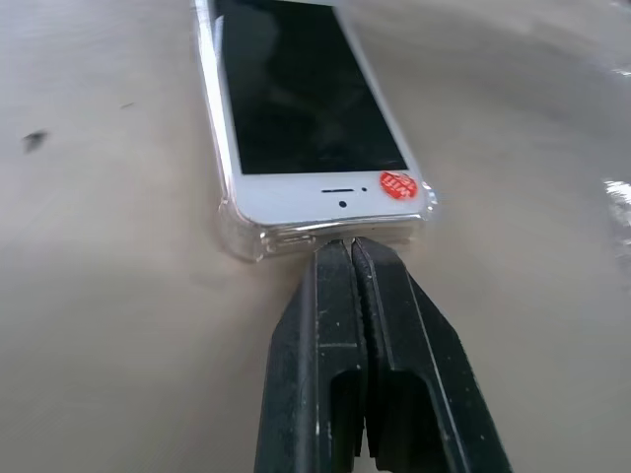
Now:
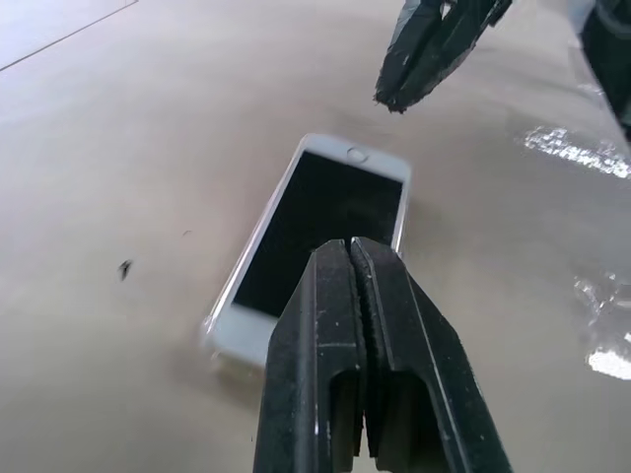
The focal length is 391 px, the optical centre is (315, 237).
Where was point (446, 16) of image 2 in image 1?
out of view
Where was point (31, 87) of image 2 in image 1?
out of view
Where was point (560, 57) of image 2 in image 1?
out of view
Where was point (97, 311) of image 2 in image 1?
out of view
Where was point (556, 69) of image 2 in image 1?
out of view
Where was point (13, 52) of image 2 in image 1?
out of view
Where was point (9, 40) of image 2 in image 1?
out of view
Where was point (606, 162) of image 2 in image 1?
out of view
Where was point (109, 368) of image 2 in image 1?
out of view
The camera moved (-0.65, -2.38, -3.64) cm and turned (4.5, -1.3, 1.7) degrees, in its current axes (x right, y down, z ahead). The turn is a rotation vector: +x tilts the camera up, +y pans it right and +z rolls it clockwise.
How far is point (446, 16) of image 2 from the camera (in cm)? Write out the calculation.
In image 1: out of view, so can't triangulate
Depth by eye ≈ 16.4 cm
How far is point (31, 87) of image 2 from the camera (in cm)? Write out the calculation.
In image 1: out of view, so can't triangulate
Depth by eye ≈ 19.9 cm
